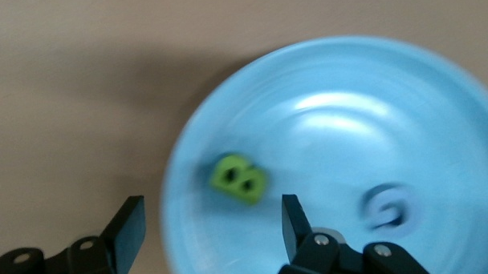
Question: Gripper-to-blue plate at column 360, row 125 alignment offset, please. A rough figure will do. Answer in a sentence.
Answer: It needs 9 centimetres to the right and 4 centimetres up.

